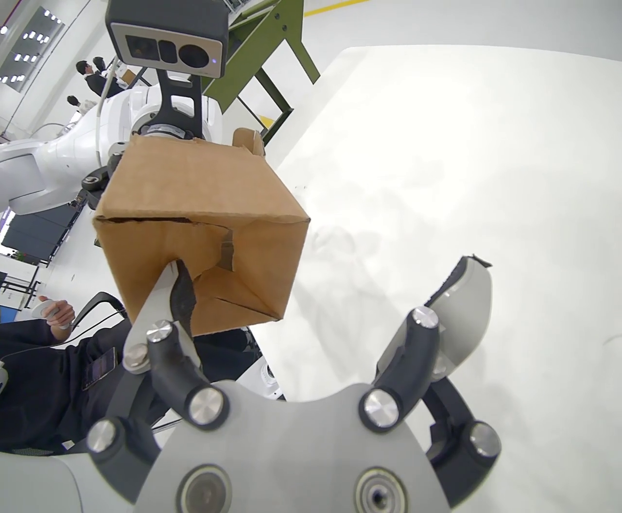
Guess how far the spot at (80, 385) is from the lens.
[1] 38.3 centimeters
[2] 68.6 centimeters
[2]

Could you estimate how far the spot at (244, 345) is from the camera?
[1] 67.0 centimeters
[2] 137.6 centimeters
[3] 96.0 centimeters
[3]

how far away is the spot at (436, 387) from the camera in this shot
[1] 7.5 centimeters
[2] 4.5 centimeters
[1]

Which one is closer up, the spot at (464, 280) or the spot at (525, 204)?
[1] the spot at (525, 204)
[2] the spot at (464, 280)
[2]

